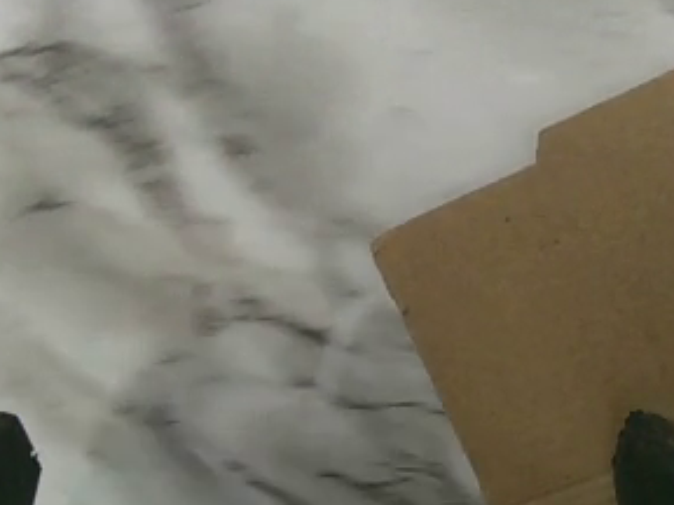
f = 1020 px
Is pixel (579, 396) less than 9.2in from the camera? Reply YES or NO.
YES
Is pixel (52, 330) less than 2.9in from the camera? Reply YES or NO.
NO
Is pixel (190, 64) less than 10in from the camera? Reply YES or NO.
YES
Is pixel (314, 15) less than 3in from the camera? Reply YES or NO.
NO
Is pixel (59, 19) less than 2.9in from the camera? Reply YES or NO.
NO
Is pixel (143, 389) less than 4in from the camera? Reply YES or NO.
NO
